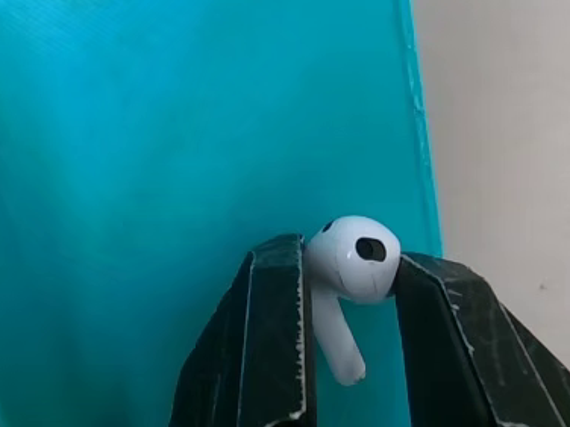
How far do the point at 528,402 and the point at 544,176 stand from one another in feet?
0.251

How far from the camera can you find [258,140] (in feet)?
0.339

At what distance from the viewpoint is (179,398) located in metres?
0.066

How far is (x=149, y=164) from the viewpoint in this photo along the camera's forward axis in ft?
0.329

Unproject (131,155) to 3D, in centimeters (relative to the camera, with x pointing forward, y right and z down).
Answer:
(10.0, -2.5, -1.0)

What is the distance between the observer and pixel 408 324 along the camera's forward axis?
0.087 m

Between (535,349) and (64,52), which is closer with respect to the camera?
(535,349)

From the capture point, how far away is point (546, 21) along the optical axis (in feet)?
0.386

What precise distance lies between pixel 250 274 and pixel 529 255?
77 mm

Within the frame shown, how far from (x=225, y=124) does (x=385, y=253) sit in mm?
35

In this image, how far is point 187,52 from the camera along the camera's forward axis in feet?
0.322

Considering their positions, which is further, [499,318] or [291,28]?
[291,28]

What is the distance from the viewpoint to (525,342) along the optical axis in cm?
7.0

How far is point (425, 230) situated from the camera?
0.119 m

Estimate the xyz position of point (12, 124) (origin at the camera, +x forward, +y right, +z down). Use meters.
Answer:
(0.094, -0.042, -0.014)

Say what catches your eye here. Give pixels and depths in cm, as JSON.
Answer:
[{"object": "earbud", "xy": [349, 265], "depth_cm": 9.1}, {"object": "teal tray", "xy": [119, 123], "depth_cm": 9.8}]

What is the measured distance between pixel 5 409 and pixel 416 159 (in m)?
0.080
